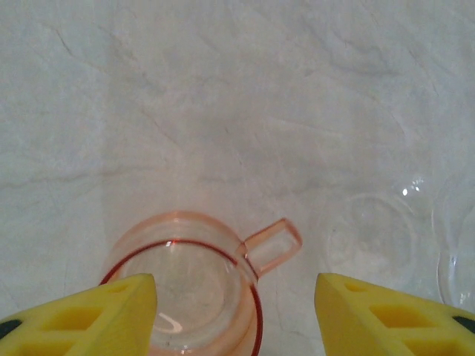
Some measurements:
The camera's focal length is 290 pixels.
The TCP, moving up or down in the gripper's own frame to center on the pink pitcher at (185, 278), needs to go 82 millimeters down.
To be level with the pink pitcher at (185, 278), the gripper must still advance 87 millimeters.
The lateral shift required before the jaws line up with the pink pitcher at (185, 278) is 34 millimeters to the left.
